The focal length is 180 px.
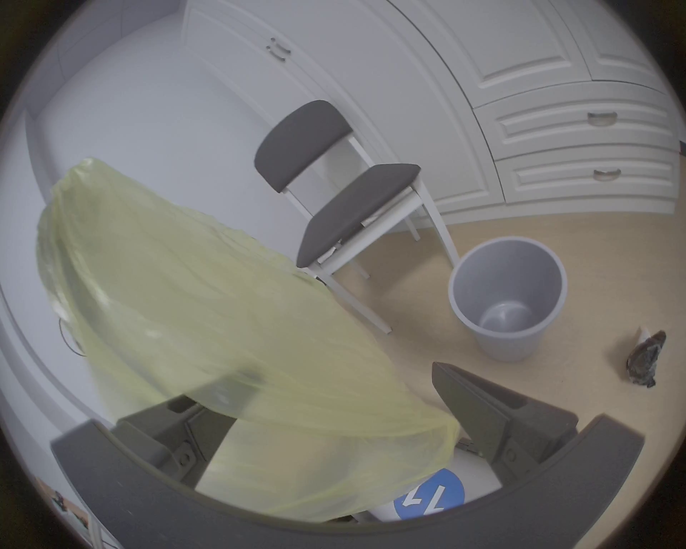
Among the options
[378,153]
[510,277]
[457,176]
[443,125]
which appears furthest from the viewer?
[378,153]

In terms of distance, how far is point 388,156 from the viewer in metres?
0.665

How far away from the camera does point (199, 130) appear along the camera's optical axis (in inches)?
27.40

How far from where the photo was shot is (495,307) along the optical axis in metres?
0.435

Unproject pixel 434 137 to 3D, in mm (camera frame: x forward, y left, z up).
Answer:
(501, -311, 469)

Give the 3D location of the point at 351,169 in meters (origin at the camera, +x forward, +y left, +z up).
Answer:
(0.823, -0.039, 0.508)

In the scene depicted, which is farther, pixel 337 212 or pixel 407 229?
pixel 407 229

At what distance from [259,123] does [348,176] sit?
2.236ft

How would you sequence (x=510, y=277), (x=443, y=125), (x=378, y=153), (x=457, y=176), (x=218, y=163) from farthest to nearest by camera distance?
(x=218, y=163) > (x=378, y=153) > (x=457, y=176) > (x=443, y=125) > (x=510, y=277)

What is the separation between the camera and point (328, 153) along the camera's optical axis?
0.801m

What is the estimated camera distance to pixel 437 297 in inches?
24.63

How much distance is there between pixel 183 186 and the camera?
707 millimetres

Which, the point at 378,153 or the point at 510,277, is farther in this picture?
the point at 378,153

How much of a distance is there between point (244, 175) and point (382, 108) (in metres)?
0.807

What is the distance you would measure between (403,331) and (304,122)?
2.805 ft

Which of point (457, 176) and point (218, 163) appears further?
point (218, 163)

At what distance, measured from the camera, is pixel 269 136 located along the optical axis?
22.83 inches

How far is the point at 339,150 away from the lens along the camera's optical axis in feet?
2.468

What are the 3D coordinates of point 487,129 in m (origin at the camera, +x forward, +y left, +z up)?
(0.374, -0.435, 0.438)

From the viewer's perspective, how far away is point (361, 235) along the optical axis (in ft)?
1.483

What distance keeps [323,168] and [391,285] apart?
2.283 ft

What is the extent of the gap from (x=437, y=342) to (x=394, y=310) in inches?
9.14

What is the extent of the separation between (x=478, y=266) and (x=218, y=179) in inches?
47.17
